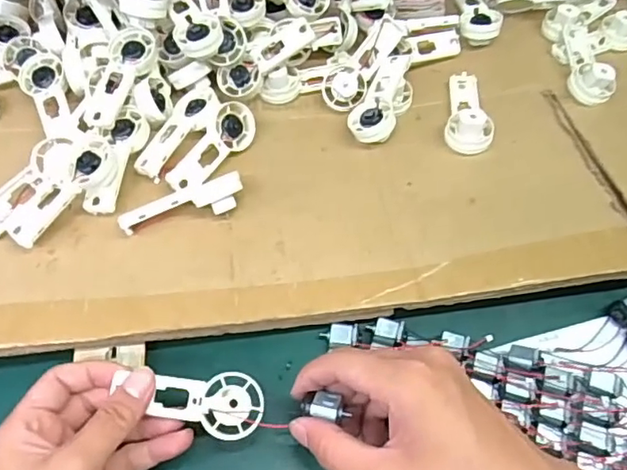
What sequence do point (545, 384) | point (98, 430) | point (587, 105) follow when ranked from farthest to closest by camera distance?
1. point (587, 105)
2. point (545, 384)
3. point (98, 430)

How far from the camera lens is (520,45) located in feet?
1.871

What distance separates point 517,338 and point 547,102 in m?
0.234

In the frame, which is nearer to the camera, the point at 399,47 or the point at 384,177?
the point at 384,177

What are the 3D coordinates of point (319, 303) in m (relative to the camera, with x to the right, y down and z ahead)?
(0.004, 0.048, 0.405)

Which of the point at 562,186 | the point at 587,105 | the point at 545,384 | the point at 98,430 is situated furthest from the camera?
the point at 587,105

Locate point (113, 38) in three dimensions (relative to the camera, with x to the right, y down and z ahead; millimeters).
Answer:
(-169, -166, 484)

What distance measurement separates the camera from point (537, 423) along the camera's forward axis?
378mm

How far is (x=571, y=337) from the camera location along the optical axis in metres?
0.421

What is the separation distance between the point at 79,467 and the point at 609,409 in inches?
12.85

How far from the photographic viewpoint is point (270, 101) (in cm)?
52.4

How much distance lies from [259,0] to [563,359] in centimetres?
38.6

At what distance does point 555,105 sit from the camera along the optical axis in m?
0.520

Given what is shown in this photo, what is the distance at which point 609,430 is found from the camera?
1.229ft

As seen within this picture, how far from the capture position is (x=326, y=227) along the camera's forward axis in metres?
0.444

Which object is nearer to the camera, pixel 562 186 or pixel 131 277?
pixel 131 277

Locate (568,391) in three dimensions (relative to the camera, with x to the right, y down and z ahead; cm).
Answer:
(17.3, 10.6, 38.7)

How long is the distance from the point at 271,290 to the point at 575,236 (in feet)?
0.758

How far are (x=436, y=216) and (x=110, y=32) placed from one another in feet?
1.036

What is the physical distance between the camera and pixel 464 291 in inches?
16.11

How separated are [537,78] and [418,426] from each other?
0.392 metres

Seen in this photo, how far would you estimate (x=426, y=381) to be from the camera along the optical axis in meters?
0.282
